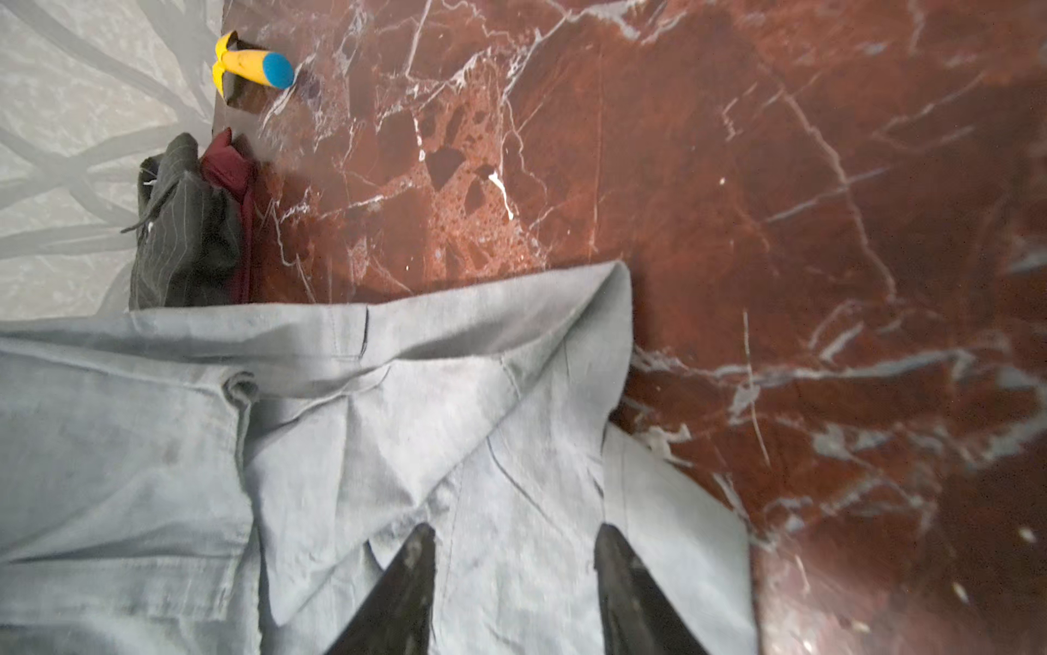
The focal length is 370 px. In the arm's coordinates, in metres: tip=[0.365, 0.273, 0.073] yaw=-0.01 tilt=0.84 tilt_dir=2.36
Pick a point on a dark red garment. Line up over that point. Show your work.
Dark red garment: pixel (227, 169)
Going straight down, the gripper lands at: (598, 484)
Gap right in the image ≈ -0.376 m
Gap up in the image ≈ 0.222 m
Image right, in the arm's axes = (cos(yaw), sin(yaw)) = (cos(-0.01), sin(-0.01)) = (1.000, -0.010)
Image up, in the arm's axes = (-sin(yaw), cos(yaw)) = (0.010, 1.000)
Move = gap right · image right + gap up · image up = -0.376 · (1.000, -0.010) + 0.222 · (0.010, 1.000) = (-0.374, 0.226) m
New position = tip + move = (0.365, 0.273) + (-0.374, 0.226) = (-0.009, 0.499) m
Distance to move = √((-0.374)² + 0.226²) = 0.437 m
Lined up to begin with (within 0.02 m)? 0.437 ≥ 0.02, so no
